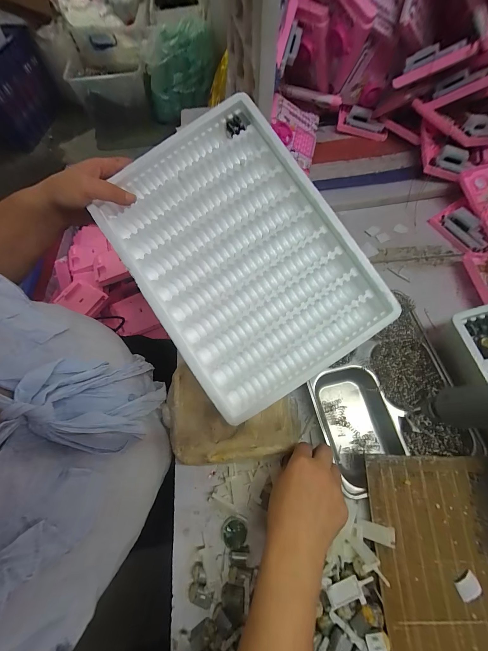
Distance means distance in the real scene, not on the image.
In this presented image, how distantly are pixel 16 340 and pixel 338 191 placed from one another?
2.072 feet

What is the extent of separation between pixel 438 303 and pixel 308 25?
0.563 meters

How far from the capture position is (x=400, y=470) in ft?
1.104

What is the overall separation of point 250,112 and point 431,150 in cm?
48.2

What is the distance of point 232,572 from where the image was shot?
32.3 centimetres

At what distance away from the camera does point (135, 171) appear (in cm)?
33.0

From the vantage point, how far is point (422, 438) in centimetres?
36.5

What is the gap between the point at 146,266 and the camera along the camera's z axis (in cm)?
34.3

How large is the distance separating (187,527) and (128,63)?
256.4 cm

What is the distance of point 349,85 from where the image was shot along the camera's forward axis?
0.589 m

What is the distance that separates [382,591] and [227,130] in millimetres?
607

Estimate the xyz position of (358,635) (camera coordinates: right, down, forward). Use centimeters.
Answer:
(12.6, 34.2, 27.9)

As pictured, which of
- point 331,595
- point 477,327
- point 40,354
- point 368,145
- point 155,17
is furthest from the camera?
point 155,17

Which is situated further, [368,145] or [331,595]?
[368,145]

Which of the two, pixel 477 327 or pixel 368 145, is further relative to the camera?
pixel 368 145

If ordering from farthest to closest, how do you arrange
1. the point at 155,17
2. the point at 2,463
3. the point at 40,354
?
the point at 155,17, the point at 40,354, the point at 2,463

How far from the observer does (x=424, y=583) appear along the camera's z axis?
0.302 meters

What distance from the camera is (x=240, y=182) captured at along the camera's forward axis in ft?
1.117

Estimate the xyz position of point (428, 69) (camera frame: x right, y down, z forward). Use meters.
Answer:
(0.355, -0.494, 0.487)

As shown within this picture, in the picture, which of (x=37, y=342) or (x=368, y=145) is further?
(x=368, y=145)

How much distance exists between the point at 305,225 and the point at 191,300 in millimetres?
182

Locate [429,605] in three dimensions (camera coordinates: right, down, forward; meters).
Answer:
(0.218, 0.328, 0.296)

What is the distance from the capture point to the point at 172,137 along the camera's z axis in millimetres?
324
